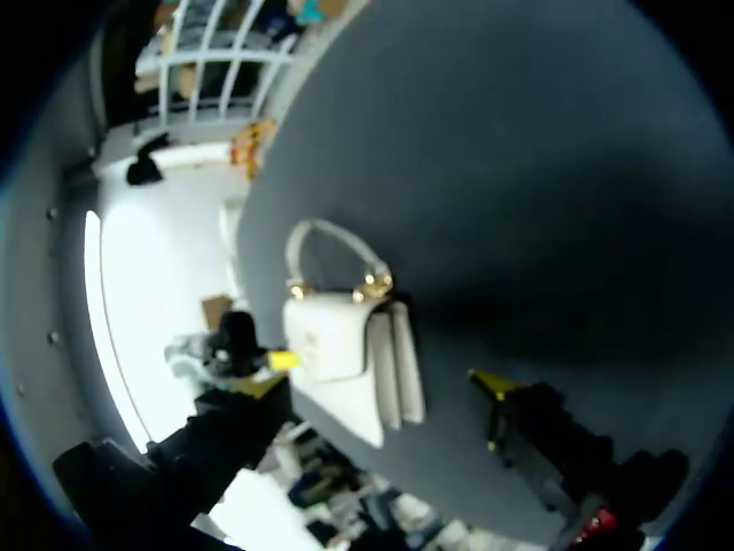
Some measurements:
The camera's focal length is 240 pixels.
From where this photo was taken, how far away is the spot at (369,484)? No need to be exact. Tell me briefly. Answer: Approximately 239 cm.
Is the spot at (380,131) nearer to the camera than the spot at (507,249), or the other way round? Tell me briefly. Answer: Closer: the spot at (507,249)
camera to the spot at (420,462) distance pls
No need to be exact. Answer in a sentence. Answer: The camera is 24 cm from the spot at (420,462).
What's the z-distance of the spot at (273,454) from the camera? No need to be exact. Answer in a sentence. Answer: The depth is 225 cm.
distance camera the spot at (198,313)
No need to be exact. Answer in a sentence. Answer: I'd say 211 cm.
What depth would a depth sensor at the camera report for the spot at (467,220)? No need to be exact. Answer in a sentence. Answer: It's about 15 cm away.
